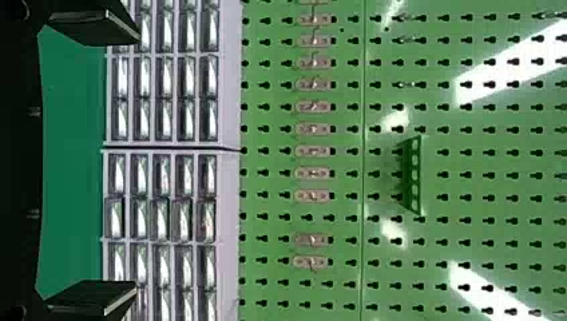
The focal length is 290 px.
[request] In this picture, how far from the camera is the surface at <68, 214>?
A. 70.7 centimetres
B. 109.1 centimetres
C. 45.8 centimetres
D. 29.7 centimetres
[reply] C
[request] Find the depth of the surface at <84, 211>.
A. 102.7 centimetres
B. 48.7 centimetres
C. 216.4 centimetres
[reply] B
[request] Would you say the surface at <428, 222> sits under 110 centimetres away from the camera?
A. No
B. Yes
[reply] B
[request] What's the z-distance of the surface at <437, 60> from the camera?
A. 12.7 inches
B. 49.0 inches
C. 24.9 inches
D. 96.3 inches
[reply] C
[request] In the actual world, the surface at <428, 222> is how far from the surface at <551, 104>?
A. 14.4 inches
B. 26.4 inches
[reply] A
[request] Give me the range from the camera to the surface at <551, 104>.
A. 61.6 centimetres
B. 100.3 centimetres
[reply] A
